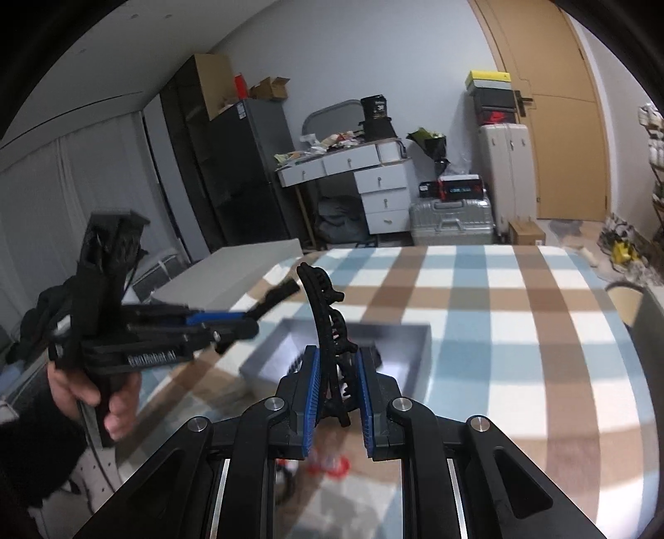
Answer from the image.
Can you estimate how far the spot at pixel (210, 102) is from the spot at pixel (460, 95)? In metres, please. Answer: 2.131 metres
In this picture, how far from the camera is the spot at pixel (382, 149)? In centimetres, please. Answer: 142.8 centimetres
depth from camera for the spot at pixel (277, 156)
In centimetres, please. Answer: 184.4 centimetres
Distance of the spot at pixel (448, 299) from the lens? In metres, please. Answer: 0.361 metres
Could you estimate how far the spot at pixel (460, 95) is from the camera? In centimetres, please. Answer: 130.4 centimetres
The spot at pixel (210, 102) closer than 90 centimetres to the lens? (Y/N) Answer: N
